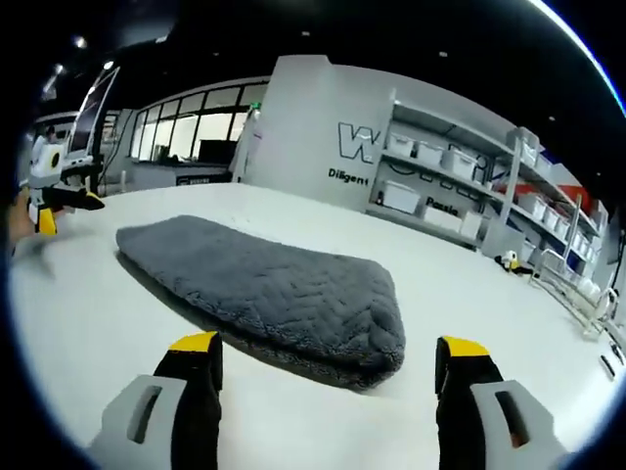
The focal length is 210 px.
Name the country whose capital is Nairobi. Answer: Kenya
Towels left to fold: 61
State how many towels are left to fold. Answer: There are 61 towels left to fold.
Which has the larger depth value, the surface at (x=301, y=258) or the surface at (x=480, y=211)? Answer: The surface at (x=480, y=211).
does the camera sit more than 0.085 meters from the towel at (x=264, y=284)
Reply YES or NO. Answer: YES.
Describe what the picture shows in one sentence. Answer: A folded dark grey cloth lies on a white table in front of a gripper with yellow-tipped fingers, with shelves of white bins in the background.
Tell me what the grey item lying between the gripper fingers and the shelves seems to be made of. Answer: Soft, plush fabric
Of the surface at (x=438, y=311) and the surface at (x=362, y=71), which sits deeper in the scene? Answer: The surface at (x=362, y=71).
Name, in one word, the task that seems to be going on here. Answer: Folding
